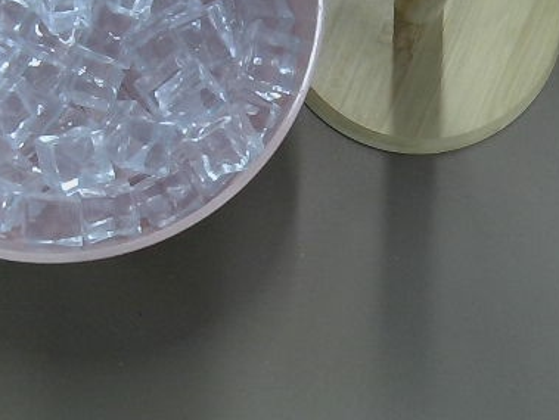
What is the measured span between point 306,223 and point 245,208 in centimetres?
3.2

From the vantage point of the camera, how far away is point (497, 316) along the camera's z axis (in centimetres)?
34.3

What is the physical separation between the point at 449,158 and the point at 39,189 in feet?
0.658

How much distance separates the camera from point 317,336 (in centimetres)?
33.9

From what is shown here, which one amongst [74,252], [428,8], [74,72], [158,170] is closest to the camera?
[74,252]

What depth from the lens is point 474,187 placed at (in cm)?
35.2

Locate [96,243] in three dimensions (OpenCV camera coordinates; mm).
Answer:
(-73, 14, 270)

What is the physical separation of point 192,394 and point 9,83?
0.167m

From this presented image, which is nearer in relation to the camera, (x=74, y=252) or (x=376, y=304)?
(x=74, y=252)

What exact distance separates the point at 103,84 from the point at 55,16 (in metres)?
0.035

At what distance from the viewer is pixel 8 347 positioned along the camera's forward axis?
0.332 meters

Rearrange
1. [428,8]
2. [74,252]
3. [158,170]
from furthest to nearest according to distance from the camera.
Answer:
[428,8], [158,170], [74,252]

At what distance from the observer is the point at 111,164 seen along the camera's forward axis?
0.942 feet

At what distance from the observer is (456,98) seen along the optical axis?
348mm

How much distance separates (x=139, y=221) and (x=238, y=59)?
0.262 ft

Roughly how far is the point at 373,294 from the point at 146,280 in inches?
4.50

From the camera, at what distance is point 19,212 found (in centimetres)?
27.1

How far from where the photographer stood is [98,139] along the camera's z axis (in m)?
0.289

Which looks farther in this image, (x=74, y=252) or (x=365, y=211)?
(x=365, y=211)

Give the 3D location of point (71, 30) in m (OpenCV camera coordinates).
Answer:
(-0.092, -0.079, 0.305)

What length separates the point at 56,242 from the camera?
271mm

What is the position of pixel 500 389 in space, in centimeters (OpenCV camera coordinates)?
(11.1, 9.0, 33.8)

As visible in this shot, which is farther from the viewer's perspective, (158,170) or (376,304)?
(376,304)
